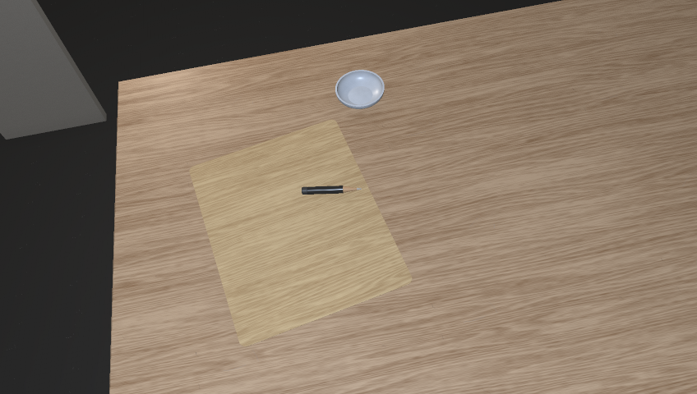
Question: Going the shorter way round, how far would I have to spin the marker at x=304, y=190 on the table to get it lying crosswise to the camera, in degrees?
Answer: 0°.

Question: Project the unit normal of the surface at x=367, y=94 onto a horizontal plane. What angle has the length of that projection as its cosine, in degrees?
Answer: 89°.

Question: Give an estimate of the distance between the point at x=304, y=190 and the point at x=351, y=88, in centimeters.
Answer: 24 cm.

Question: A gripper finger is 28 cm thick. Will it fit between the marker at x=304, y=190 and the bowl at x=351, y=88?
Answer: Nope.

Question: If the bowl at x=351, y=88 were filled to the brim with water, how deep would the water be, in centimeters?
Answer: 2 cm.

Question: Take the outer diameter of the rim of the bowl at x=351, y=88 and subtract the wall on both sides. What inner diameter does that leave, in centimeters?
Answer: 8 cm.

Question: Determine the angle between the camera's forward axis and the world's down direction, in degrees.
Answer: 33°.

